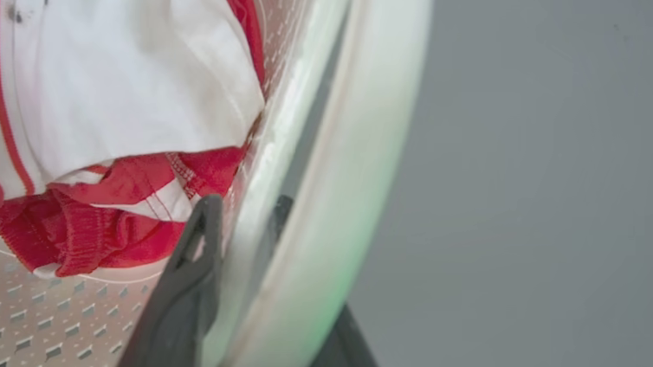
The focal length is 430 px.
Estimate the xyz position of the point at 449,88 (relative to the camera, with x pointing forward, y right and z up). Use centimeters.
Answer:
(41.5, 10.7, 8.6)

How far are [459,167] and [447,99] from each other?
6.3cm

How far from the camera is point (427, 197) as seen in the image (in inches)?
15.15

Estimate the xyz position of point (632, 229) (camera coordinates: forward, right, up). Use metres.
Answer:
(0.427, 0.262, -0.040)

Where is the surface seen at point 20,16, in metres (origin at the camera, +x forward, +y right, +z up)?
(0.138, -0.111, 0.062)

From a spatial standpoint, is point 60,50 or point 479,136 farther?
point 479,136

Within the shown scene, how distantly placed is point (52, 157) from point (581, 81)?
0.44 m

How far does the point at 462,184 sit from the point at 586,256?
0.377ft

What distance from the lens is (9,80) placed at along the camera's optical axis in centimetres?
14.2

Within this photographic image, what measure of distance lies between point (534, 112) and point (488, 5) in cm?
10.6

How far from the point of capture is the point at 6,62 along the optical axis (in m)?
0.14

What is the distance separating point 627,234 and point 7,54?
0.48m

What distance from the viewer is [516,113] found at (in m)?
0.42

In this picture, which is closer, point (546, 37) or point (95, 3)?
point (95, 3)

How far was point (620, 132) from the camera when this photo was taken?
434 millimetres

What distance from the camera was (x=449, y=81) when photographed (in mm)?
416

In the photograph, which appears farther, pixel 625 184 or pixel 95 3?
pixel 625 184

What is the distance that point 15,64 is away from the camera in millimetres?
141

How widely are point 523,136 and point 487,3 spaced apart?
124 mm

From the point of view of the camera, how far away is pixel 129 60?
5.79 inches

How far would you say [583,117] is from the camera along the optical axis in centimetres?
43.0
